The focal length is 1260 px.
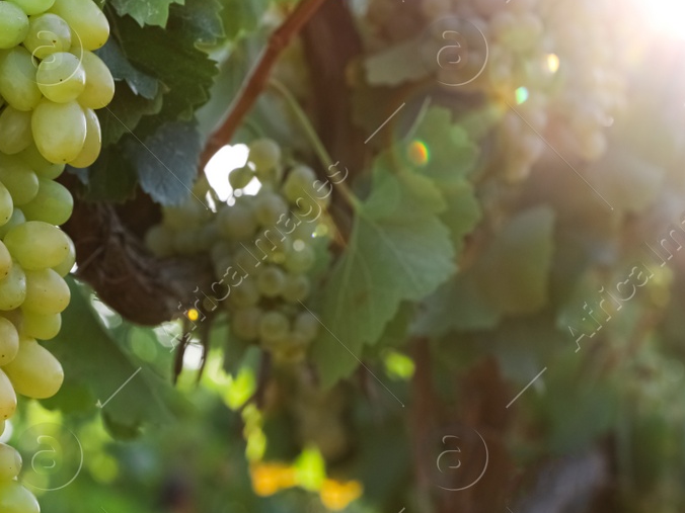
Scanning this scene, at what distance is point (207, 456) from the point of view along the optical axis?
15.9 feet

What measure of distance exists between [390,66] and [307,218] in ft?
0.48

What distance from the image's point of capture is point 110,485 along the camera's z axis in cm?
503

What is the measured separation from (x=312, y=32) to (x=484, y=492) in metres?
0.69

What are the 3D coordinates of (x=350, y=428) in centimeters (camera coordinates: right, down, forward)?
(1, 23, 171)

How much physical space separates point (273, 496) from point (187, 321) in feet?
12.9

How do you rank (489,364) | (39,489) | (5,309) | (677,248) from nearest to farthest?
(5,309)
(489,364)
(677,248)
(39,489)

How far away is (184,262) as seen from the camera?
825 millimetres

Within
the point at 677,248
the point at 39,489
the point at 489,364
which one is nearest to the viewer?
the point at 489,364

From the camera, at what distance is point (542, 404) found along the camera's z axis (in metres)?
1.53

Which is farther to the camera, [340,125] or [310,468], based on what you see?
[310,468]

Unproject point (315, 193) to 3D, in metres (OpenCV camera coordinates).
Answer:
(-0.02, -0.05, 0.91)

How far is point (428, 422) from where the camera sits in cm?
123

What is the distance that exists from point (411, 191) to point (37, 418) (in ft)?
7.73

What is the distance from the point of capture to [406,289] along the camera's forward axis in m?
0.86

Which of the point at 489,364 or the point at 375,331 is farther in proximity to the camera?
the point at 489,364

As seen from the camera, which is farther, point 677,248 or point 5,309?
point 677,248

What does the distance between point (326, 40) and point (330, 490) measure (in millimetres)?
995

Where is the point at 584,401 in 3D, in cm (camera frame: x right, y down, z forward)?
(29, 17, 154)

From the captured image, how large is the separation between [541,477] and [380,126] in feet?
2.57

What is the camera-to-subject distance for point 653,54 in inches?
53.7

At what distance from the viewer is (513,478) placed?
1.52 meters

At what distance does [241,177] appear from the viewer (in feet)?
2.97
